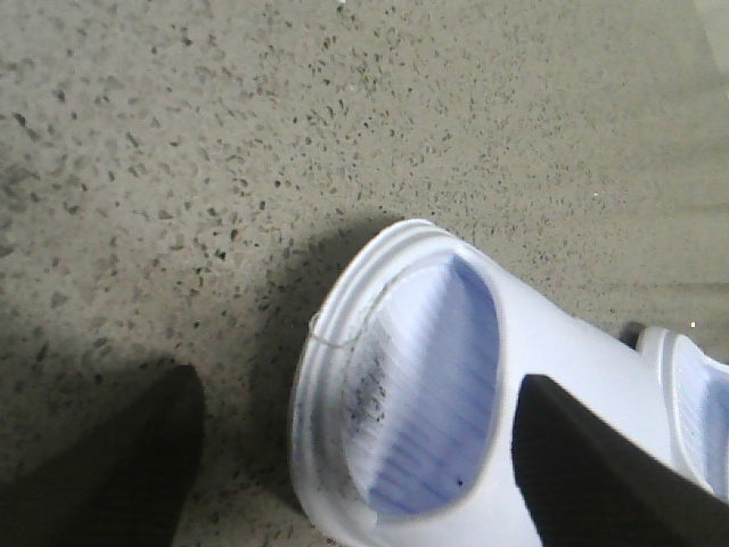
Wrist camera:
Input: What's the additional depth of the spot at pixel x=384, y=29 compared with the spot at pixel x=95, y=294?
Output: Relative to the spot at pixel x=95, y=294, the spot at pixel x=384, y=29 is further back by 2.9 inches.
Input: Guess how far the spot at pixel x=124, y=206 is from the lens.
Output: In this image, the depth of the spot at pixel x=124, y=206 is roughly 4.8 inches.
Input: How far away from the viewer does the spot at pixel x=499, y=115 sit?
Output: The spot at pixel x=499, y=115 lies at roughly 9.6 inches from the camera.
Input: If I'm looking through this camera, how far away is the spot at pixel x=296, y=88?
Output: The spot at pixel x=296, y=88 sits 6.3 inches from the camera.
Input: Given the spot at pixel x=93, y=325 and the spot at pixel x=394, y=263, return the one farther from the camera.
Output: Given the spot at pixel x=93, y=325 and the spot at pixel x=394, y=263, the farther one from the lens is the spot at pixel x=394, y=263.
